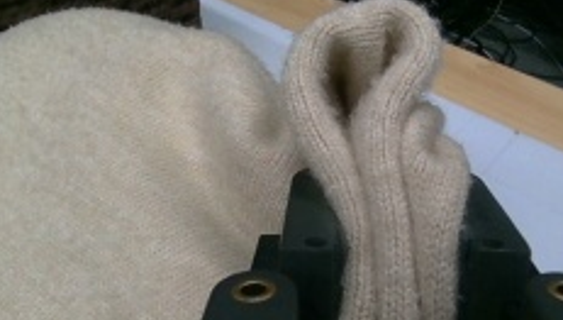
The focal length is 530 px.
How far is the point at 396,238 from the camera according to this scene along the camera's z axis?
7.9 cm

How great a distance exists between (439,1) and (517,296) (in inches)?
68.14

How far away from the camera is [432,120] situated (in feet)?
0.302

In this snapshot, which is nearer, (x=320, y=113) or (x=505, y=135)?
(x=320, y=113)

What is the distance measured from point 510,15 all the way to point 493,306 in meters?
1.947

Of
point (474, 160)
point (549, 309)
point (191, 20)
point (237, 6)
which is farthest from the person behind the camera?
point (237, 6)

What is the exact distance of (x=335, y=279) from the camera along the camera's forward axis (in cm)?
7.7

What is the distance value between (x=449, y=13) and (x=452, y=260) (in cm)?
179.3

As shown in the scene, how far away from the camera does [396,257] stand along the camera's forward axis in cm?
7.8

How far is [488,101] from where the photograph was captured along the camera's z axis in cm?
37.8

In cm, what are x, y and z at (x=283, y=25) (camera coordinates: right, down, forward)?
(0.3, -11.4, 46.3)

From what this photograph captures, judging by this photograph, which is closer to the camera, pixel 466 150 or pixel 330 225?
pixel 330 225

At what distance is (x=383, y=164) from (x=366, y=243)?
0.013 meters

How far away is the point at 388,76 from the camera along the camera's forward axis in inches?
3.63

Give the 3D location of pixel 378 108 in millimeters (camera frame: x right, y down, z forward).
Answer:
(17, -9, 89)

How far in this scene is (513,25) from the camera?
1784 mm

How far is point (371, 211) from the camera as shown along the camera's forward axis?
0.271 feet
